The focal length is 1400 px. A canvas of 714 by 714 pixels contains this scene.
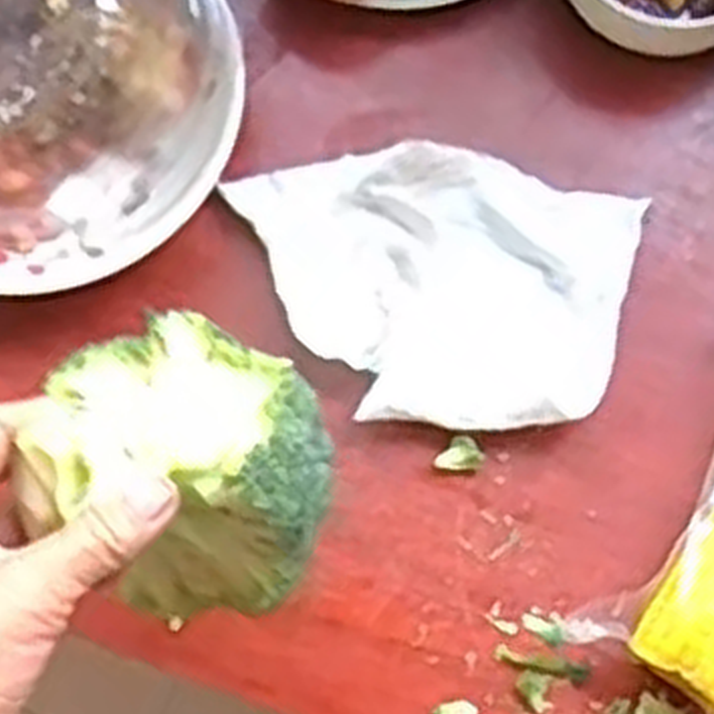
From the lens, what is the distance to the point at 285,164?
25.29 inches

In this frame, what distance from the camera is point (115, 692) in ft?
4.093

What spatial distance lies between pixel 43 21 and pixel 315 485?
0.711ft

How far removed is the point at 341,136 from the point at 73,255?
134 millimetres

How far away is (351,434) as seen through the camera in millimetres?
605

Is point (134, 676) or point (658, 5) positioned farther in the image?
point (134, 676)

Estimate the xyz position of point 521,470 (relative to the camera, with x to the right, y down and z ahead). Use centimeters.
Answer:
(7.1, 5.0, 60.9)

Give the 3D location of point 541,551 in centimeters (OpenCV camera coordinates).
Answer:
(7.9, 8.3, 59.9)

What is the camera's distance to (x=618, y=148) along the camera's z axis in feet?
2.092

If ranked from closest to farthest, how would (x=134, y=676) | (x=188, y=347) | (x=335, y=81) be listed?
(x=188, y=347) < (x=335, y=81) < (x=134, y=676)

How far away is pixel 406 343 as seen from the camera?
606mm

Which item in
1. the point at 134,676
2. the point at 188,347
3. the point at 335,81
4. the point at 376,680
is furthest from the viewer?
the point at 134,676

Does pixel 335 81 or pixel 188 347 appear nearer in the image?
pixel 188 347

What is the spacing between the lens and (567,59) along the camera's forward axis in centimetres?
65.4

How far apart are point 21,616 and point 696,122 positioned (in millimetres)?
390

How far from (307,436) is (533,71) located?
267 mm

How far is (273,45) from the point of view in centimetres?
65.9

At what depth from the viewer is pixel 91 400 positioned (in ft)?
1.664

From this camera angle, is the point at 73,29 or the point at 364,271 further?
the point at 364,271

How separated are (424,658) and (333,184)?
0.210m

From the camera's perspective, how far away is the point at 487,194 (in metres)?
0.630

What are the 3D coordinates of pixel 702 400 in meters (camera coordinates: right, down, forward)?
(0.153, 0.019, 0.620)

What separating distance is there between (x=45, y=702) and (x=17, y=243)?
72.3 centimetres
